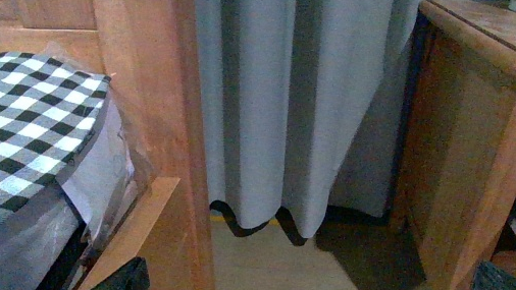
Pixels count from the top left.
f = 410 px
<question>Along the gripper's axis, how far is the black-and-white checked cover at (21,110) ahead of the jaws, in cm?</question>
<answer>approximately 17.7 centimeters</answer>
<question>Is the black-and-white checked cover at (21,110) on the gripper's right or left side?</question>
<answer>left</answer>
